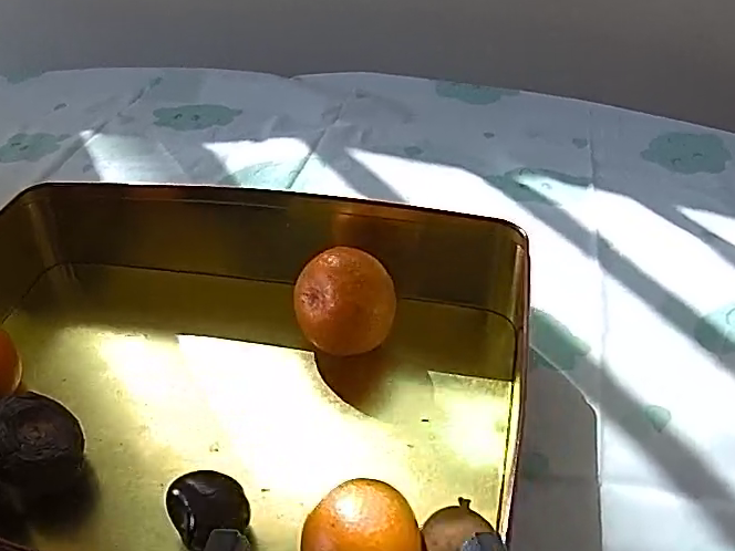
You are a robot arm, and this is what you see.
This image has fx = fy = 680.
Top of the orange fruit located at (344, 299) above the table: 3.7 centimeters
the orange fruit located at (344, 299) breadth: 4.0 centimeters
